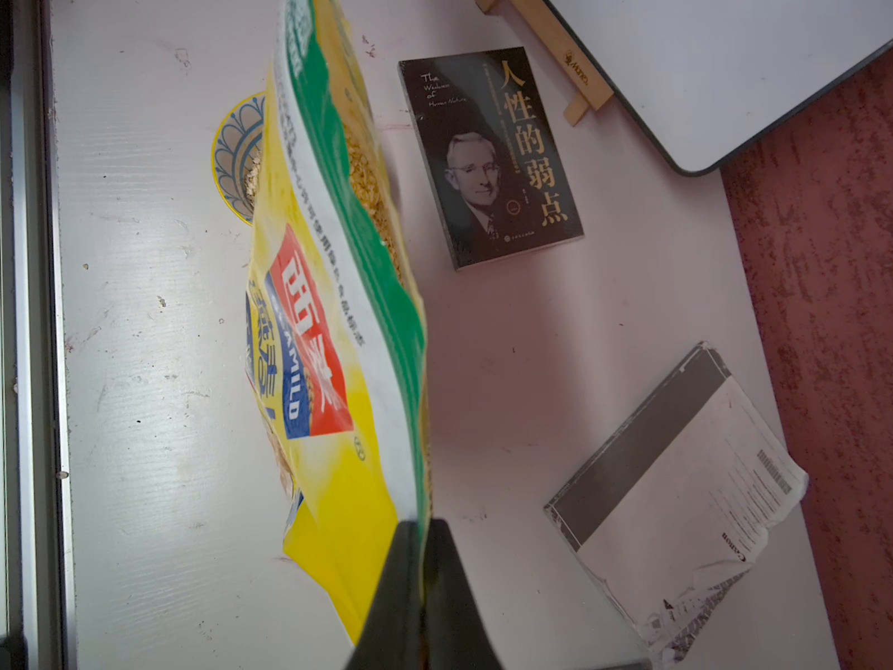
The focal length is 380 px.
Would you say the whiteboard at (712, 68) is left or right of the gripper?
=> Right
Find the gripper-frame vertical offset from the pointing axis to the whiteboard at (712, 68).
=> Up: 0.13 m
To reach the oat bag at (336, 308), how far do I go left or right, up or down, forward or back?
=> Left: 0.02 m, then up: 0.05 m, then forward: 0.03 m
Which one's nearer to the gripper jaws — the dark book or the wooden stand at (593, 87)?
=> The dark book
